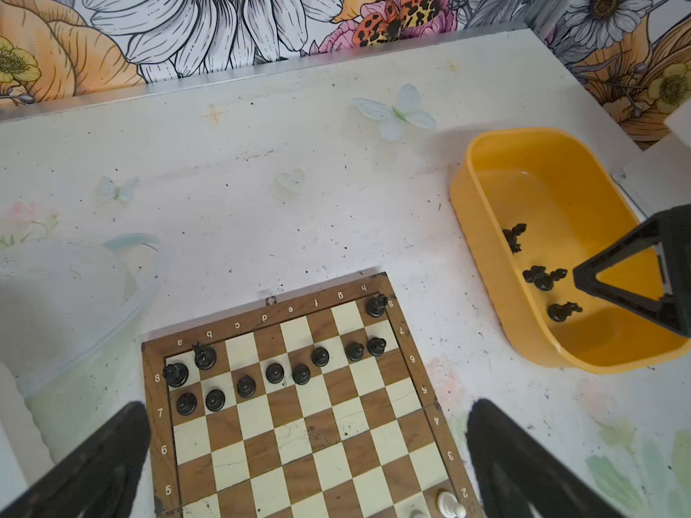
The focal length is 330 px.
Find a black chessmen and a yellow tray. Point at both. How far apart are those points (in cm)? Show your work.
Black chessmen: at (186, 402), depth ≈ 26.6 cm
Yellow tray: at (531, 177), depth ≈ 43.4 cm
Offset in the image plane ≈ 43.9 cm
Depth offset = 43.4 − 26.6 = 16.8 cm
Straight-line distance = √(offset in the image plane² + depth offset²) = √(43.9² + 16.8²) = 47.0 cm
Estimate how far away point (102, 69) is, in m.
0.428
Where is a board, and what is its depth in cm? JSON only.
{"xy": [319, 459], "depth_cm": 26.5}
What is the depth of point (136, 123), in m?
0.410
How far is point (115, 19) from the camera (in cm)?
38.5
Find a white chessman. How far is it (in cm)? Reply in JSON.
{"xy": [450, 508], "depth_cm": 25.4}
